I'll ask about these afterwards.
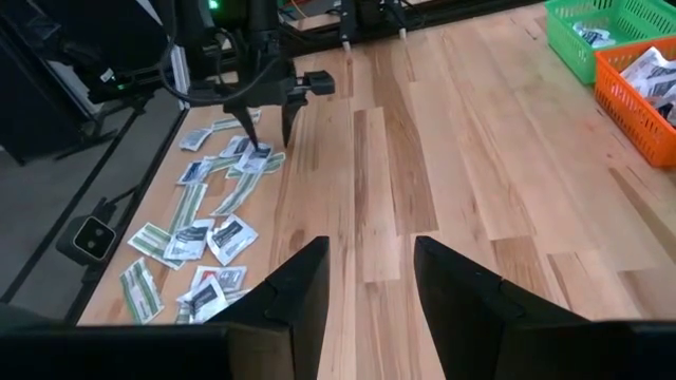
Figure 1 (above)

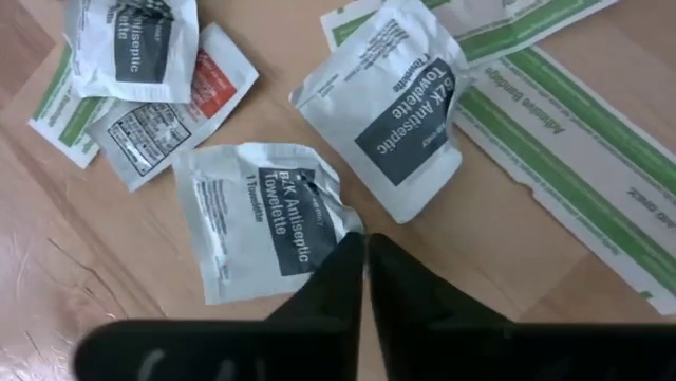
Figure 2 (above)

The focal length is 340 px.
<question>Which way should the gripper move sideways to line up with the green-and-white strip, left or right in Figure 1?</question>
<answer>left</answer>
